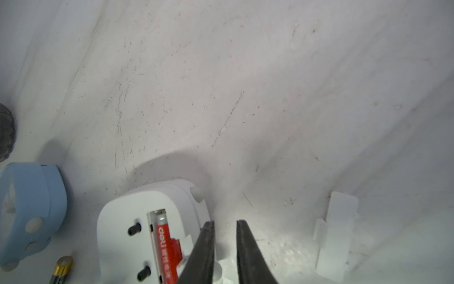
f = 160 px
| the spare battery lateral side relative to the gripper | Left. |
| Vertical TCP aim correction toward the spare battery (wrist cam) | Down. |
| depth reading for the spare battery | 18.7 cm. |
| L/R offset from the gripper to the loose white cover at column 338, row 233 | Right by 8.1 cm. |
